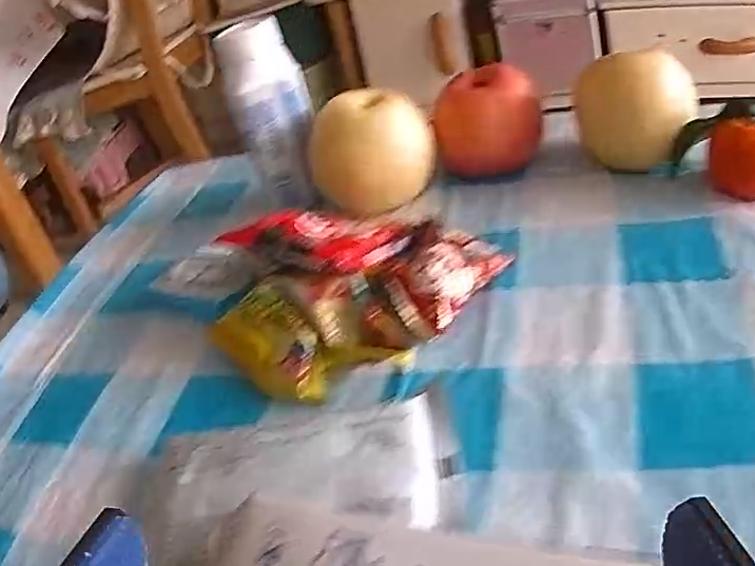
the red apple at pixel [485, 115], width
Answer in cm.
7.0 cm
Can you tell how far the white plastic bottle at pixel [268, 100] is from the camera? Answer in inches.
15.5 in
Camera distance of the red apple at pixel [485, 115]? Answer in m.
0.388 m
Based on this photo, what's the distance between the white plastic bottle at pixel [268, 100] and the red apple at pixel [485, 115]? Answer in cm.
14.0 cm
